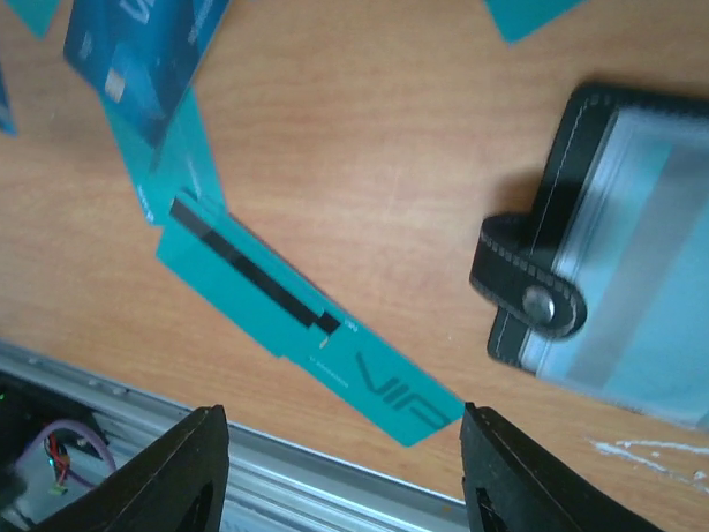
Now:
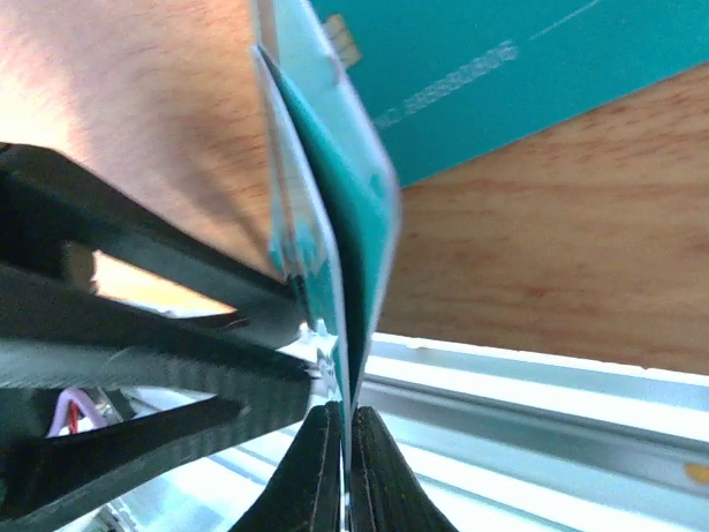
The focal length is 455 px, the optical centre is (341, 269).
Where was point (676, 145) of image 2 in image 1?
[445, 452]
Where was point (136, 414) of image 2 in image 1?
[109, 441]
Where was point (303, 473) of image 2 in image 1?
on the gripper
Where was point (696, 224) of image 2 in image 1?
[447, 466]
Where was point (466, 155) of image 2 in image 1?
[391, 432]
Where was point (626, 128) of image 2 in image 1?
[435, 445]
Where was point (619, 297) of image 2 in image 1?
[428, 474]
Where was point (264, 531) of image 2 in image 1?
on the gripper
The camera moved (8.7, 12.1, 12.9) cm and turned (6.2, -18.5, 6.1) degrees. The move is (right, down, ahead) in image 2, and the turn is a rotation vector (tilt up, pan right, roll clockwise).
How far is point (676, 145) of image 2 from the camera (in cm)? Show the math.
In image 1: (445, 452)
Lens distortion: small
Corrected for the turn = (445, 452) rotated by (-6.2, 18.5, -6.1) degrees = (658, 523)
Shift in y = 523 − 145 = 378 px
Pixels from centre = 523 − 269 = 254 px
Depth = (focal length × move down − pixels from centre × move ahead) / shift = (455 × 12.1 − 254 × 12.9) / 378 = (5505.5 − 3276.6) / 378 = 2228.9 / 378 = 5.9 cm
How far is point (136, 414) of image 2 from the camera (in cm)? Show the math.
In image 1: (109, 441)
Lens distortion: small
Corrected for the turn = (109, 441) rotated by (-6.2, 18.5, -6.1) degrees = (287, 495)
Shift in x = 287 − 136 = 151 px
Pixels from centre = 287 − 341 = -54 px
Depth = (focal length × move right − pixels from centre × move ahead) / shift = (455 × 8.7 − (-54) × 12.9) / 151 = (3958.5 − (-696.6)) / 151 = 4655.1 / 151 = 30.8 cm
